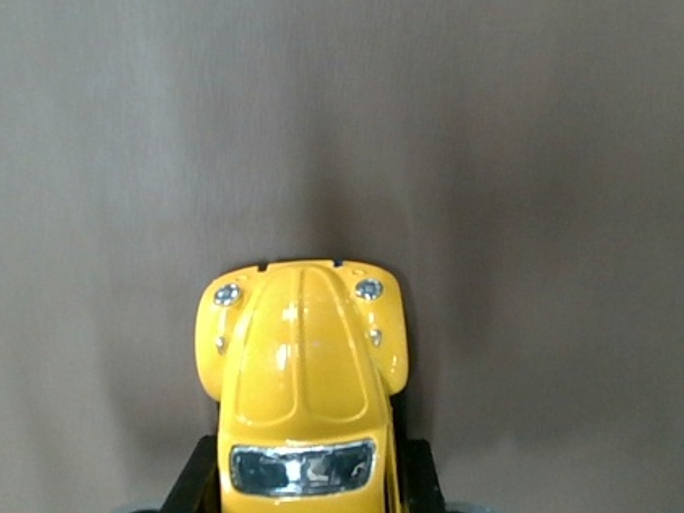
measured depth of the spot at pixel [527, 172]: 147 millimetres
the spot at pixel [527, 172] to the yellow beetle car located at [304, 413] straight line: 75 millimetres
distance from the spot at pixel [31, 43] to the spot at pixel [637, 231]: 148 millimetres
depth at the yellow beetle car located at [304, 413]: 124 millimetres
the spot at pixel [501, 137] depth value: 145 millimetres
